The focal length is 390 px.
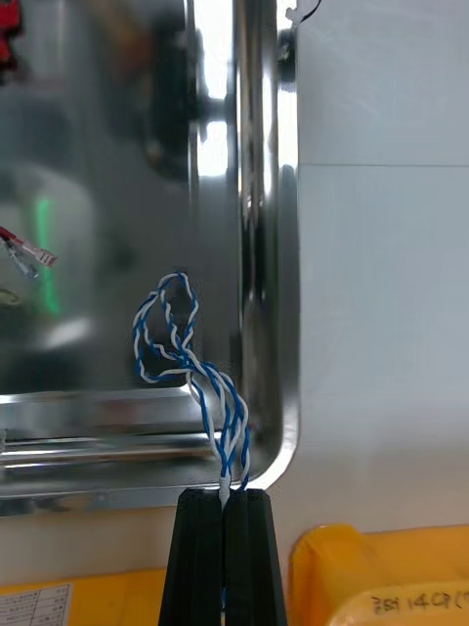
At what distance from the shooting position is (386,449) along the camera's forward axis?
0.25m

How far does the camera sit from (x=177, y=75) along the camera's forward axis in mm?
224

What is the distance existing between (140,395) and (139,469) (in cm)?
4.2

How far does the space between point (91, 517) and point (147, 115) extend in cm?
24.2

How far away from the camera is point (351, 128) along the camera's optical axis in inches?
9.42

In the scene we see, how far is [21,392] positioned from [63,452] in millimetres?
43

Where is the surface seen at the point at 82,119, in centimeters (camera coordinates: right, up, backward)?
(-8.2, 11.1, -21.9)

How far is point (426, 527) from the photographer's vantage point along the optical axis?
258 mm

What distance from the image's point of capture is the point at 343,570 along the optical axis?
209mm

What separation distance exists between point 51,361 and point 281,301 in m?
0.14

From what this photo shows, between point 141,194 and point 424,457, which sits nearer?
point 141,194

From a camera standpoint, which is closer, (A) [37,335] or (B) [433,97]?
(A) [37,335]

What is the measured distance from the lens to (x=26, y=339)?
22.2 centimetres

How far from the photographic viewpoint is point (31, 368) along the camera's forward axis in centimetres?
22.3

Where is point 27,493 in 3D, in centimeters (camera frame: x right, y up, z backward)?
(-10.6, -9.7, -20.4)

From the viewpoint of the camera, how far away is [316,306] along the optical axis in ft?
0.79

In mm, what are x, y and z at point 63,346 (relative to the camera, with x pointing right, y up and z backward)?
(-95, -20, -225)

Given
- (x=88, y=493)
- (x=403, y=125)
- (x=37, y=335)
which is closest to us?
(x=88, y=493)

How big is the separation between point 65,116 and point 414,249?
0.23m

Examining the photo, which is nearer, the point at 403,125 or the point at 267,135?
the point at 267,135

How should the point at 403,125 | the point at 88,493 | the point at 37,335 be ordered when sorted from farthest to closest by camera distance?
the point at 403,125 > the point at 37,335 > the point at 88,493

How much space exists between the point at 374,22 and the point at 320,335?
0.20 m

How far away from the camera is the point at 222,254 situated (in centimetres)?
23.3
